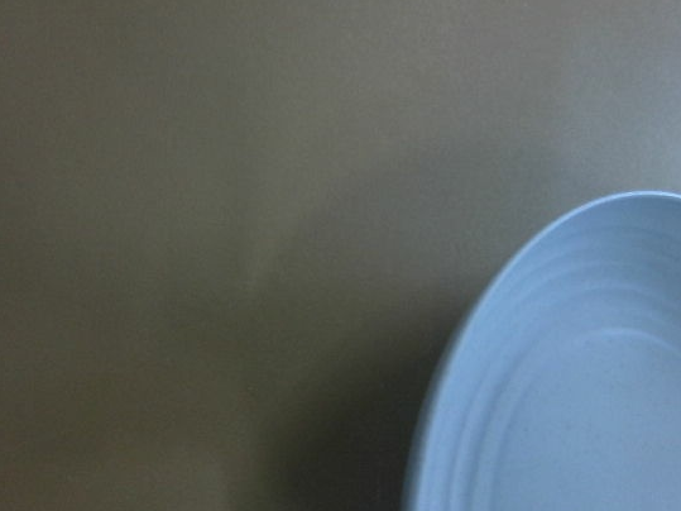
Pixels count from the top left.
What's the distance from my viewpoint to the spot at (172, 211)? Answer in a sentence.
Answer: From where the picture was taken, the spot at (172, 211) is about 0.193 metres away.
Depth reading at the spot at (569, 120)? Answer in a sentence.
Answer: Along the camera's viewing axis, the spot at (569, 120) is 0.251 metres out.
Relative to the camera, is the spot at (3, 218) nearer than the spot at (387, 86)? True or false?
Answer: true
